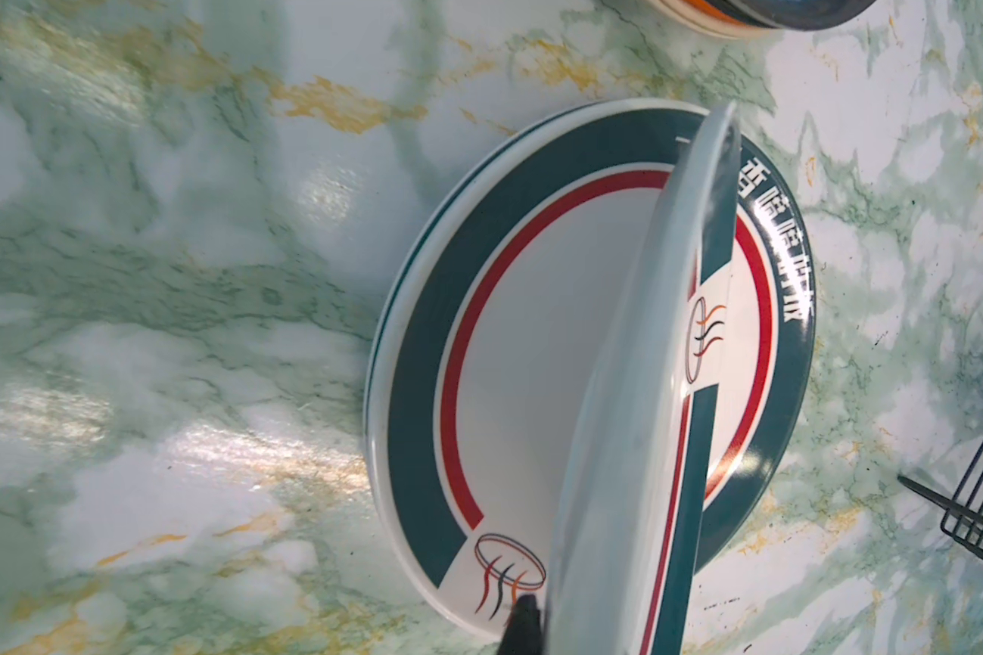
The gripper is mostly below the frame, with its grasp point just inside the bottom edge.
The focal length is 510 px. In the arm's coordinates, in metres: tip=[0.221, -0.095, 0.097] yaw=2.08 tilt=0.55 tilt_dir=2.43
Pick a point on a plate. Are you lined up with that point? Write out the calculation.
Plate: pixel (467, 414)
Spot straight below the gripper: (438, 462)
Gap right in the picture ≈ 0.010 m
Gap up in the picture ≈ 0.012 m
Picture right, in the arm's axes = (cos(yaw), sin(yaw)) = (cos(2.08), sin(2.08)) = (-0.487, 0.873)
Picture up, in the arm's axes = (-sin(yaw), cos(yaw)) = (-0.873, -0.487)
Move = gap right × picture right + gap up × picture up = 0.010 × (-0.487, 0.873) + 0.012 × (-0.873, -0.487) = (-0.015, 0.003) m
New position = tip + move = (0.221, -0.095) + (-0.015, 0.003) = (0.206, -0.092) m
Distance to move = √((-0.015)² + 0.003²) = 0.015 m
Lined up (within 0.02 m)? 0.015 < 0.02, so yes
